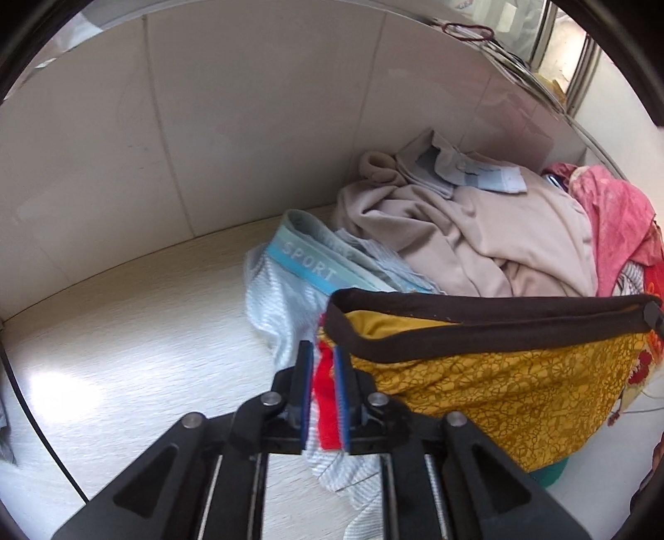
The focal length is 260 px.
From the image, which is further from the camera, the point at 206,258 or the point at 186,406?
the point at 206,258

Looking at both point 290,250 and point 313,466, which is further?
point 290,250

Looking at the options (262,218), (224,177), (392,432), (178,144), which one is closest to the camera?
(392,432)

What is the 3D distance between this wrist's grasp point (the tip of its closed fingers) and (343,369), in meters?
0.037

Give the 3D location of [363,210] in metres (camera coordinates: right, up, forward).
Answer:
(0.039, 0.072, 0.242)

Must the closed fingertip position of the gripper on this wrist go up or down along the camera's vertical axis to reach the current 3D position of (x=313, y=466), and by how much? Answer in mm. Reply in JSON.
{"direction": "down", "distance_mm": 113}

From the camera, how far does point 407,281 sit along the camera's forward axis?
0.248 metres

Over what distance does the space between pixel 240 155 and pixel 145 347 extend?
8.37 inches

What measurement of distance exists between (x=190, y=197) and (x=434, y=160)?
1.030ft

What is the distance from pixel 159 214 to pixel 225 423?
9.97 inches

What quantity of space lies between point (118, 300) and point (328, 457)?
0.268m

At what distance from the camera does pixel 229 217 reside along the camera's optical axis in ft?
0.934

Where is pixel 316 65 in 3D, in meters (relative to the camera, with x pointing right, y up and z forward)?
(-0.007, 0.194, 0.165)

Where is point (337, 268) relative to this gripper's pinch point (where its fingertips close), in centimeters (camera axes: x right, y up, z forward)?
(1.4, 5.0, 11.7)

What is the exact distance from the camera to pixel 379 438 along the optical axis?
0.063 metres

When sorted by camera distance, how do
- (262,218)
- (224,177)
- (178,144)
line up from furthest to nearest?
1. (262,218)
2. (224,177)
3. (178,144)

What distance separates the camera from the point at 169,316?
221 mm

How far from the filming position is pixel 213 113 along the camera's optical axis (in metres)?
0.171

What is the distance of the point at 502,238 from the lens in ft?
0.806

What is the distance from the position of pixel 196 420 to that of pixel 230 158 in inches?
9.24

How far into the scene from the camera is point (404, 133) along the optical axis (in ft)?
0.882

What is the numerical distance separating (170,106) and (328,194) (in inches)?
8.69

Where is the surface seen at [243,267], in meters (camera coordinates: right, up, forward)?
(-0.084, 0.017, 0.259)

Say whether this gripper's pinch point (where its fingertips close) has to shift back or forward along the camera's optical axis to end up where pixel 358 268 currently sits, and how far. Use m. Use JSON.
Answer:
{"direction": "forward", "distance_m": 0.121}

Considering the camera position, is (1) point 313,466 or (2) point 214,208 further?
(2) point 214,208

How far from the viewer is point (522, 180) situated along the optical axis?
272 mm

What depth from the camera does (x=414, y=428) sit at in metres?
0.061
